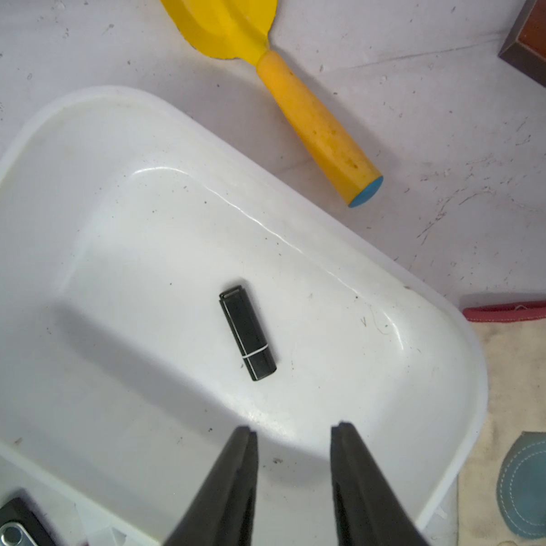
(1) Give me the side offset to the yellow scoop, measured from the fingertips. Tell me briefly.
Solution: Approximately 0.043 m to the left.
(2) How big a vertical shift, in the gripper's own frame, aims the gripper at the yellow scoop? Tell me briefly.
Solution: 0.128 m up in the wrist view.
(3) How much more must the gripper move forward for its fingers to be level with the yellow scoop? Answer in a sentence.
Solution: I'd say 0.168 m.
